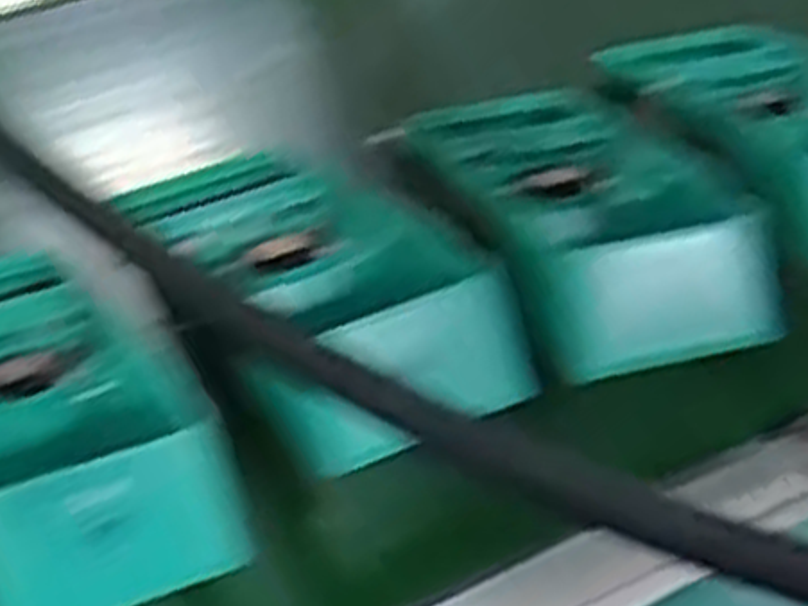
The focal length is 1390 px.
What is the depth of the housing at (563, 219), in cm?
54.3
